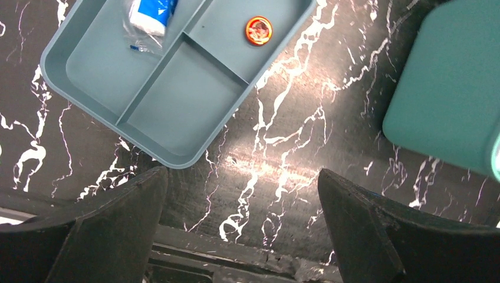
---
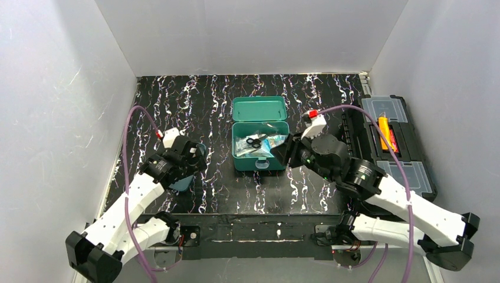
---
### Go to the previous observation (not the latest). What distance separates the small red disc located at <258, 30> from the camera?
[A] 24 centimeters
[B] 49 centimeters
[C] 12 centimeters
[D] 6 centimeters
[A] 24 centimeters

